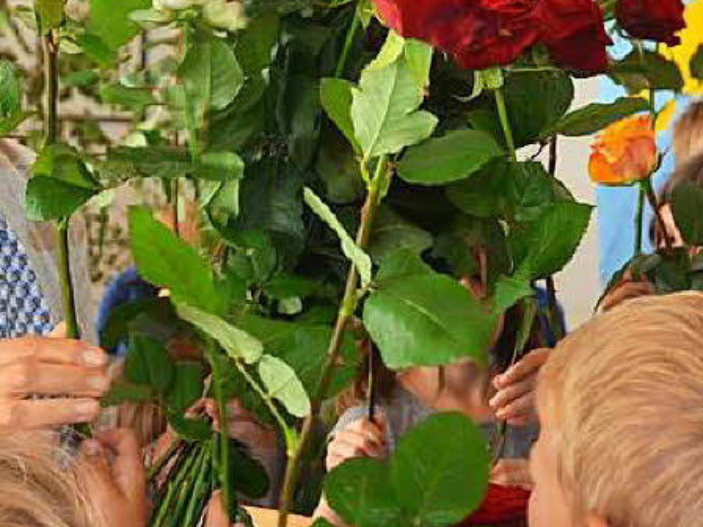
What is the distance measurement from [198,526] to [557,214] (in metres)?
0.35

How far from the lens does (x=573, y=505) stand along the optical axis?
1232mm

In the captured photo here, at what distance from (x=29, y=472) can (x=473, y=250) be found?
1.03ft

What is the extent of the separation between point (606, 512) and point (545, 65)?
0.33 metres

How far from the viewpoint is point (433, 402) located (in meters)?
2.20

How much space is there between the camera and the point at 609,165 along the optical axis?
1.65 meters

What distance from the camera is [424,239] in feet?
3.36

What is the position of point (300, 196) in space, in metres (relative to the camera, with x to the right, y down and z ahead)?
(-0.03, -0.04, 1.08)

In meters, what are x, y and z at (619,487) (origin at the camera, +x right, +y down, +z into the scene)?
(0.19, 0.16, 1.20)

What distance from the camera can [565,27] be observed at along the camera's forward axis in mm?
1018

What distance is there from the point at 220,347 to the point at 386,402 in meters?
1.09

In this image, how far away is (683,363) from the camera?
122cm

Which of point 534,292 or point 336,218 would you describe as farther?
point 534,292

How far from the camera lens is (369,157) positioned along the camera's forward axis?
3.13 feet

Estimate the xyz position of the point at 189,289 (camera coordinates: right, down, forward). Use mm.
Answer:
(-94, 15, 1001)

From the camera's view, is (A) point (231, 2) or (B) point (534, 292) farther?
(B) point (534, 292)

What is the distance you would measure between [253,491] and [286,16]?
12.8 inches

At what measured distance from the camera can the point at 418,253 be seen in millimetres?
997

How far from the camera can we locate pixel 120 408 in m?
1.30

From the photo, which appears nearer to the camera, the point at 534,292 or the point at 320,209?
the point at 320,209

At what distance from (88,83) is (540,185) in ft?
0.95
